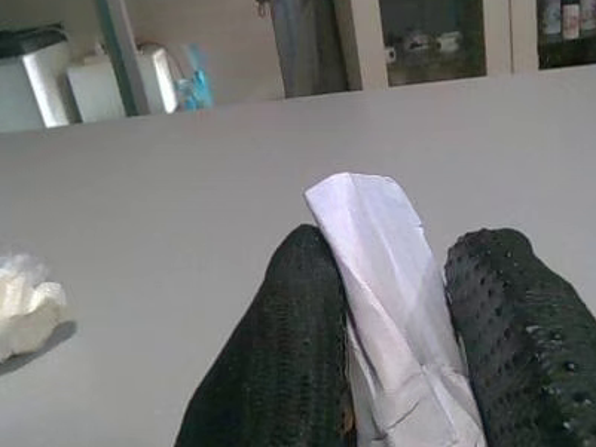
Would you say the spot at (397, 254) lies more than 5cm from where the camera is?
yes
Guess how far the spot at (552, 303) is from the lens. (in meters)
about 0.068m
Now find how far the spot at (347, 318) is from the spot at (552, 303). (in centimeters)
about 2.8cm
